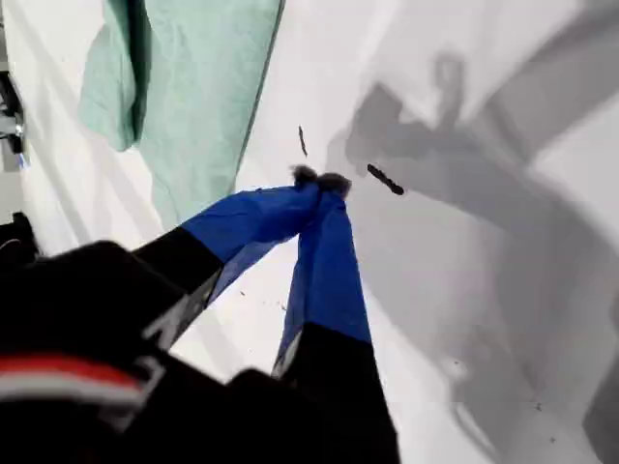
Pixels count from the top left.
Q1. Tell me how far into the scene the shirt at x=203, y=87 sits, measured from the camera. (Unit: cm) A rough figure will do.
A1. 23

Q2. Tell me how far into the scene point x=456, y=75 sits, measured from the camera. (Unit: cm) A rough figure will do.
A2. 14

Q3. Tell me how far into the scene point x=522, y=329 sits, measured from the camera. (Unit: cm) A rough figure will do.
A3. 14

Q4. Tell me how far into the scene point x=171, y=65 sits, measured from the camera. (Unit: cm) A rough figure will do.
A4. 25

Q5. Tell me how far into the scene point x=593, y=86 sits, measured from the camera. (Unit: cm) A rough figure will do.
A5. 11

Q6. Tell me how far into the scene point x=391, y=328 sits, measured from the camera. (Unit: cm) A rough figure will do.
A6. 19

